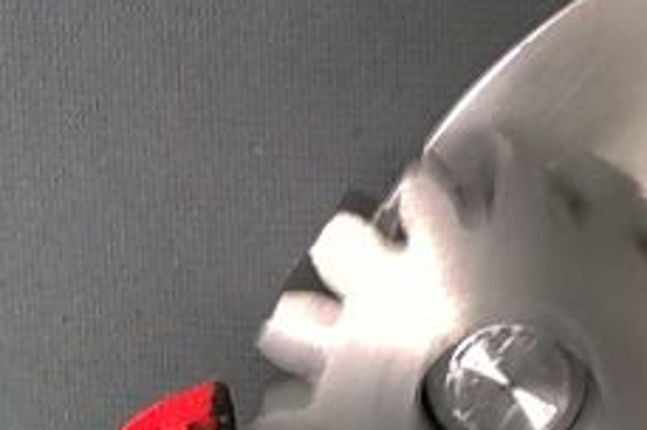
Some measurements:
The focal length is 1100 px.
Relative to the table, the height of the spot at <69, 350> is 0 inches.
